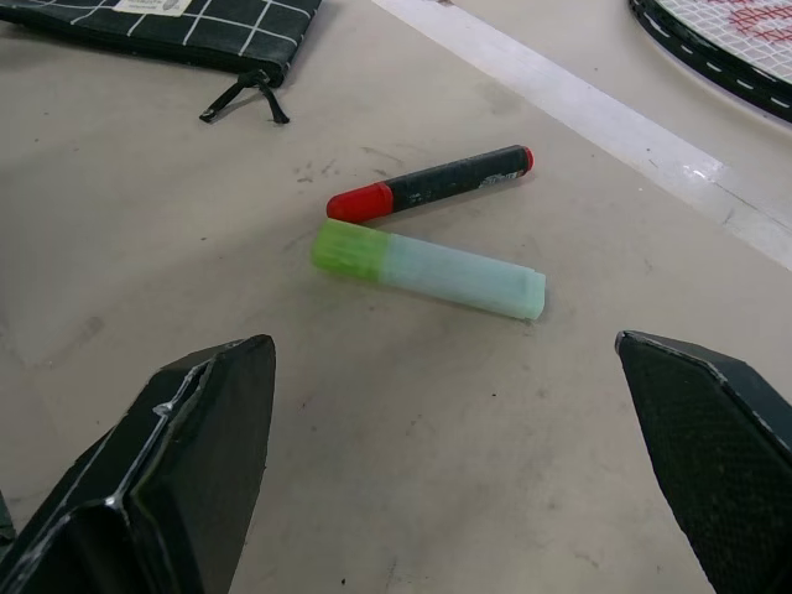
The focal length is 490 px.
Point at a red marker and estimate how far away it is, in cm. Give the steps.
Position in the image: (380, 198)
Endpoints: (425, 170), (434, 201)
Size in the image = sqrt((434 - 425)**2 + (201 - 170)**2) = 32 px
Real size ~ 1.5 cm
Depth = focal length * real size / size in the image = 490 * 1.5 / 32 = 23.0 cm
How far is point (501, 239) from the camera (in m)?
0.224
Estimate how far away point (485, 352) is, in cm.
19.0
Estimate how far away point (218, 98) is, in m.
0.276
